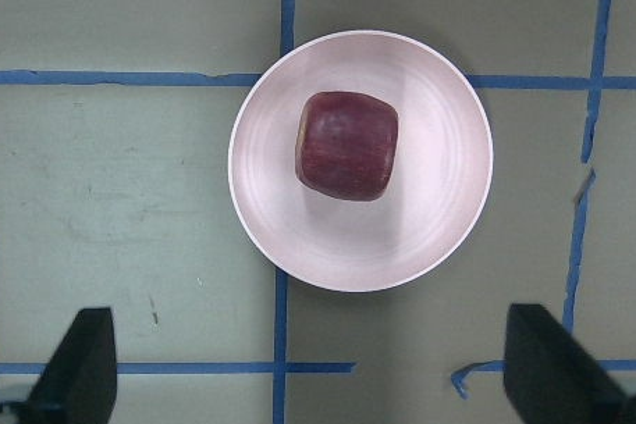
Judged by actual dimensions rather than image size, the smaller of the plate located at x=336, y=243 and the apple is the apple.
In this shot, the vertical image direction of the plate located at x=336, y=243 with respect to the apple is down.
